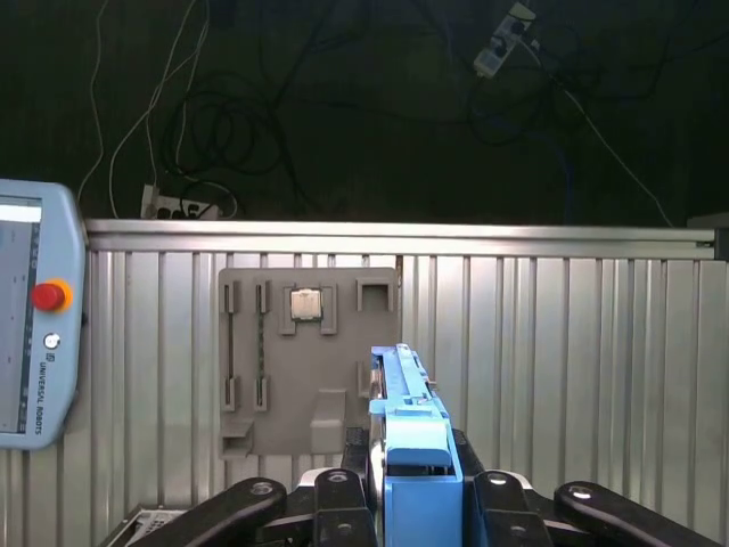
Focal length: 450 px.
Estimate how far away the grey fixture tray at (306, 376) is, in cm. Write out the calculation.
Physical size ≈ 21.6 cm
Edge pixels: (308, 269), (308, 454)
Size in pixels = 454 − 269 = 185 px
Distance from the camera = focal length × physical size ÷ size in pixels = 450 × 21.6 ÷ 185 = 52.5 cm
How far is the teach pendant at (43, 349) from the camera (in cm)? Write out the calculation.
Physical size ≈ 29.2 cm
Edge pixels: (43, 182), (43, 447)
Size in pixels = 447 − 182 = 265 px
Distance from the camera = focal length × physical size ÷ size in pixels = 450 × 29.2 ÷ 265 = 49.6 cm
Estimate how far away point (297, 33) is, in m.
1.35
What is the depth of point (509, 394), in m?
0.54
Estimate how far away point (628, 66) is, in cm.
138.0
